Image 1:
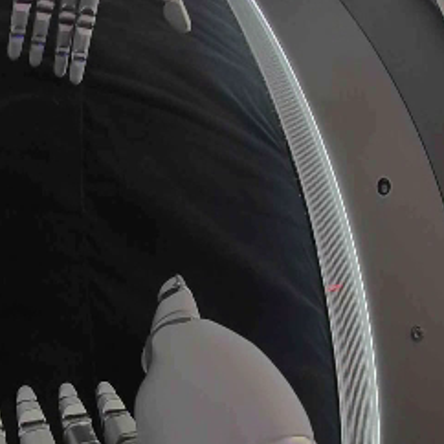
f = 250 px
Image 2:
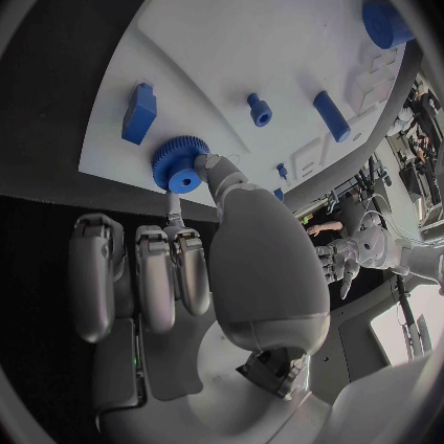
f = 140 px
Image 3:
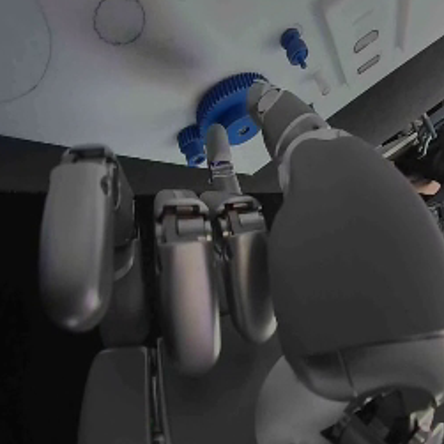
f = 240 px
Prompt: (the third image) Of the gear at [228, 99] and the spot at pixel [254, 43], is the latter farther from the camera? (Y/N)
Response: N

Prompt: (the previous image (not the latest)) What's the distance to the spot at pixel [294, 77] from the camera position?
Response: approx. 74 millimeters

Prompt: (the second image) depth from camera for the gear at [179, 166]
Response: approx. 117 millimeters

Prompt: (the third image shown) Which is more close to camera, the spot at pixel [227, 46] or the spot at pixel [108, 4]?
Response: the spot at pixel [108, 4]

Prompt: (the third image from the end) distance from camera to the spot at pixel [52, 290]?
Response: approx. 426 millimeters

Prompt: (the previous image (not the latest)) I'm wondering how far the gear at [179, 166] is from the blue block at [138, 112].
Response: approx. 63 millimeters

